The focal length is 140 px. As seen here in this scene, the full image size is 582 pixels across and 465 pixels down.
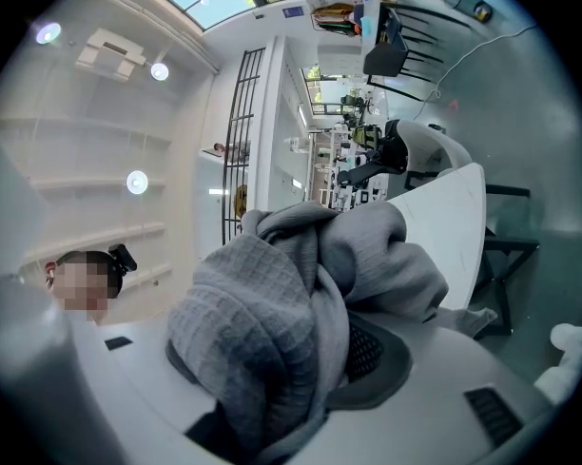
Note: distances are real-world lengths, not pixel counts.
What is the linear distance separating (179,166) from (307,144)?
403.3 centimetres

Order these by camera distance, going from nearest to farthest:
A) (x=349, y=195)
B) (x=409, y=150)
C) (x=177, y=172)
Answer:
1. (x=409, y=150)
2. (x=349, y=195)
3. (x=177, y=172)

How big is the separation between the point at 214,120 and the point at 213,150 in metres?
0.93

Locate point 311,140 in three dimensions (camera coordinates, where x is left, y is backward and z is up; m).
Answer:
(-0.426, -2.628, 1.889)

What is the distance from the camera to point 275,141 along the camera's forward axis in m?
2.86

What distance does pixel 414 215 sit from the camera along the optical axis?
1.576 feet

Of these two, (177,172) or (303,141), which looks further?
(177,172)

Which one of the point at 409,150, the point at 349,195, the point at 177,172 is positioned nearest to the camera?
the point at 409,150

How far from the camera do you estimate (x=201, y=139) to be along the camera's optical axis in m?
3.50

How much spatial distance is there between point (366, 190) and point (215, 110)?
15.417 ft

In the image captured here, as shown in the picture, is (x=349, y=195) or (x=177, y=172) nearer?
(x=349, y=195)

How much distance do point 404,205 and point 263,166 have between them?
9.482ft

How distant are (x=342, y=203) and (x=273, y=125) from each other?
88.46 inches

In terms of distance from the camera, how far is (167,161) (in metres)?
3.51

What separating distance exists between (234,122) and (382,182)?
389.6cm

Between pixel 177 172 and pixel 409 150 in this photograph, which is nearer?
pixel 409 150

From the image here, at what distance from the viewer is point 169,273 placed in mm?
4195

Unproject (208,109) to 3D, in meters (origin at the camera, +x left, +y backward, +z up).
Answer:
(2.517, -3.230, 3.808)

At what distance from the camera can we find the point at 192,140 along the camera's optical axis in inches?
136.34

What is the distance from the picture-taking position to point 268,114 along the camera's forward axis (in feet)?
8.63

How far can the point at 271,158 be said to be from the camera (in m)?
2.85

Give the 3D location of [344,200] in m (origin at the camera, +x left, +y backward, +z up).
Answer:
(-1.050, -2.675, 0.631)

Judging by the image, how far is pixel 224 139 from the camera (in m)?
3.32
